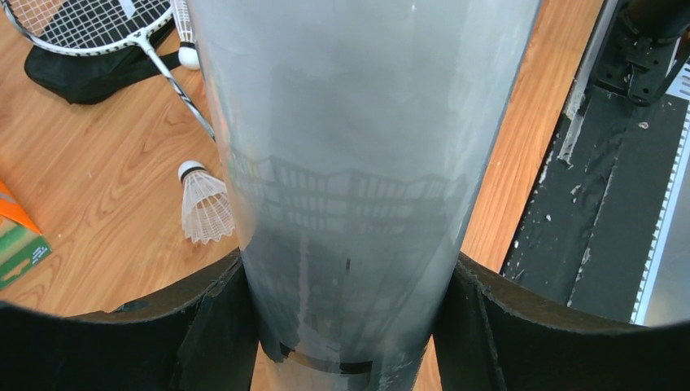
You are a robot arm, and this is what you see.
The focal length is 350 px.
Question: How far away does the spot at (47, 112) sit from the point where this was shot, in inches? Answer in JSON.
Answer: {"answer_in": 14.8}

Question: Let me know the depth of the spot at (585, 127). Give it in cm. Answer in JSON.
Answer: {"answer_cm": 37.3}

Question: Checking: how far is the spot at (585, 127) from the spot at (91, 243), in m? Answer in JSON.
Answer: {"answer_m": 0.518}

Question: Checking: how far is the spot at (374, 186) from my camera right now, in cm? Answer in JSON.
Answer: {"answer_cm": 6.5}

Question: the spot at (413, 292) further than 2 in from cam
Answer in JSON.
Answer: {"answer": true}

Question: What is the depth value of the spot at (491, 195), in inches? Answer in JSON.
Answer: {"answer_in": 13.9}

